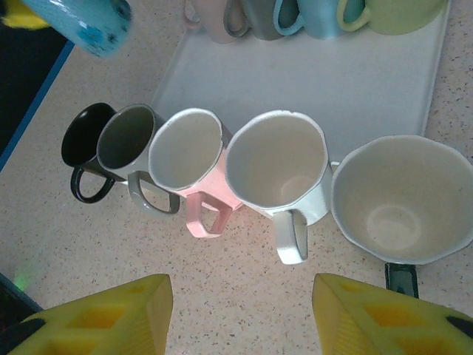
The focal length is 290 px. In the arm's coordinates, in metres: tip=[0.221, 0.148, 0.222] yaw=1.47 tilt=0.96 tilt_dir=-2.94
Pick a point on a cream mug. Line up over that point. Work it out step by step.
Cream mug: pixel (403, 200)
Where the gripper would land: (332, 305)
Gap right in the picture ≈ 0.076 m
Gap up in the picture ≈ 0.084 m
Picture right, in the arm's axes = (cos(yaw), sin(yaw)) = (cos(1.47), sin(1.47)) = (0.101, 0.995)
Picture up, in the arm's axes = (-sin(yaw), cos(yaw)) = (-0.995, 0.101)
Move = gap right × picture right + gap up × picture up = 0.076 × (0.101, 0.995) + 0.084 × (-0.995, 0.101) = (-0.076, 0.084) m
Goal = tip + move = (0.221, 0.148) + (-0.076, 0.084) = (0.145, 0.232) m
Length of the move = √((-0.076)² + 0.084²) = 0.113 m
Lined up already (within 0.02 m)? 0.113 ≥ 0.02, so no
